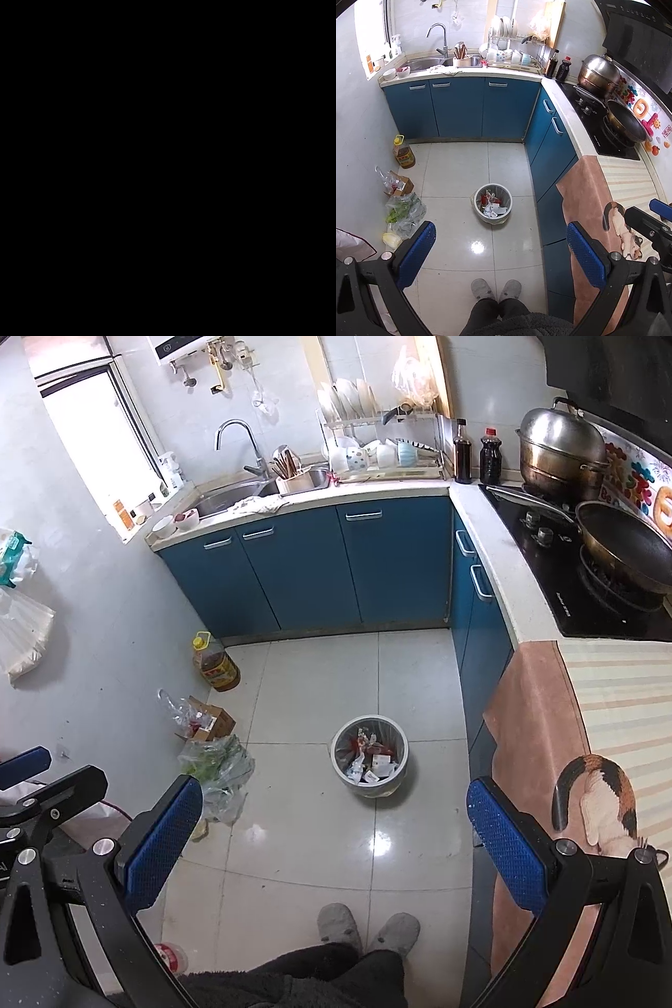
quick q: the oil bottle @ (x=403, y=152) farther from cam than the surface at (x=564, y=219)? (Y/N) Y
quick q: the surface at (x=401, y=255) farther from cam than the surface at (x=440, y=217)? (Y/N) N
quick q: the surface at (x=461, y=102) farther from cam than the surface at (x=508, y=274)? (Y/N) Y
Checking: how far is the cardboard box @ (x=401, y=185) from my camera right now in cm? 105.4
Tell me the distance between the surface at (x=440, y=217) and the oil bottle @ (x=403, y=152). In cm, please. 64.8
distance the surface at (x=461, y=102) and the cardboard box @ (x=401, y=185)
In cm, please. 81.0
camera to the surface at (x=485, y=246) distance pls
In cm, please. 105.1
